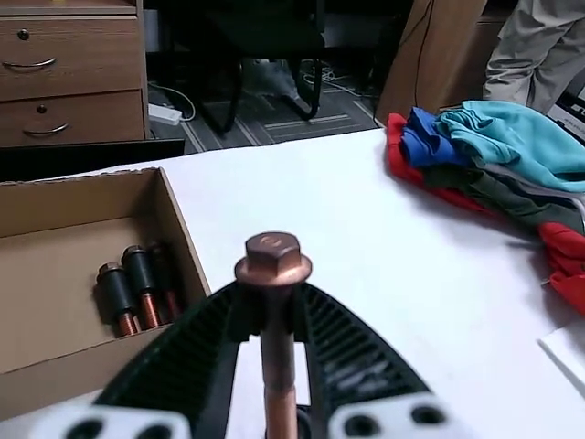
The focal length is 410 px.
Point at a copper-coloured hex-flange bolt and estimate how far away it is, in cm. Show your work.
Location: (112, 283)
Edges: (108, 302), (131, 295)
Size in pixels = sqrt((131 - 108)^2 + (302 - 295)^2) = 24 px
True size: about 1.9 cm
Distance from the camera = focal length * true size / size in pixels = 410 * 1.9 / 24 = 32.5 cm
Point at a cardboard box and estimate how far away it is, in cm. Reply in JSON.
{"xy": [64, 228], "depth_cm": 40.9}
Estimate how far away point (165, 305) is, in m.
0.357
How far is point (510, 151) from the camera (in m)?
0.416
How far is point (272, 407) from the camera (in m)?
0.144
